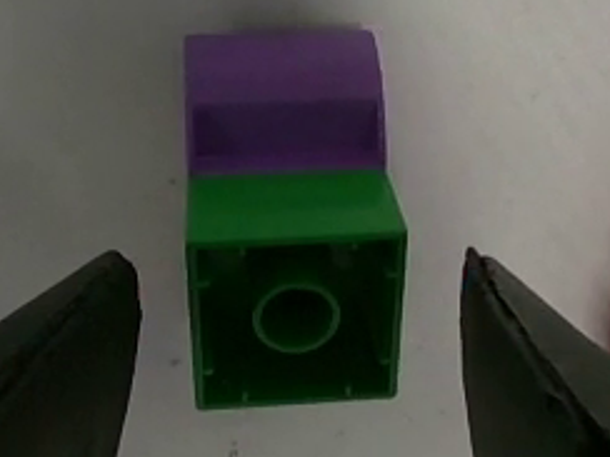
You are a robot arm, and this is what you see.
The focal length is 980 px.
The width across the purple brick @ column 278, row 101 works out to 3.0 cm.
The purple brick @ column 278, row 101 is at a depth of 15.0 cm.
